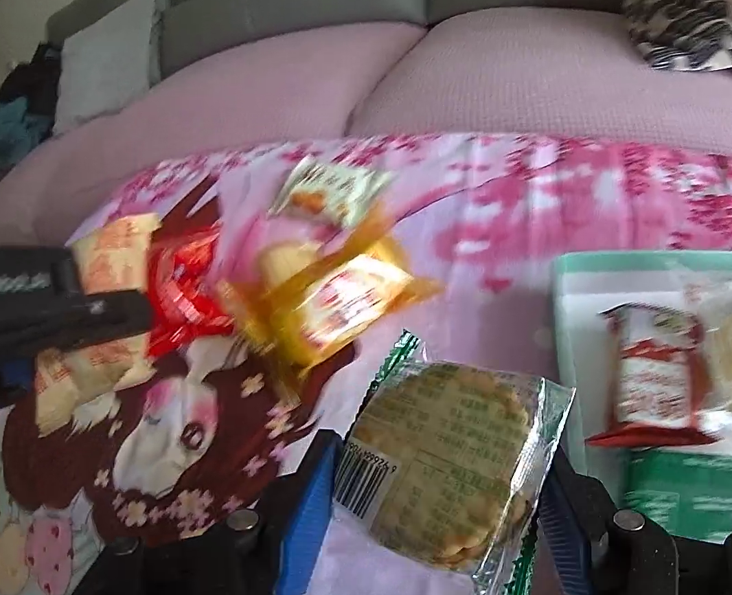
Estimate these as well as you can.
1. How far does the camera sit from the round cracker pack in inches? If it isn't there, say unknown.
3.4
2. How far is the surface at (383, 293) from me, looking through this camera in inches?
8.0
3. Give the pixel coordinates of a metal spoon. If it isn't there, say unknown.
unknown
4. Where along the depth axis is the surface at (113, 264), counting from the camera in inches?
6.1
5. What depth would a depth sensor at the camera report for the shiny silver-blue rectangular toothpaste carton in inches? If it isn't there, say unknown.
unknown
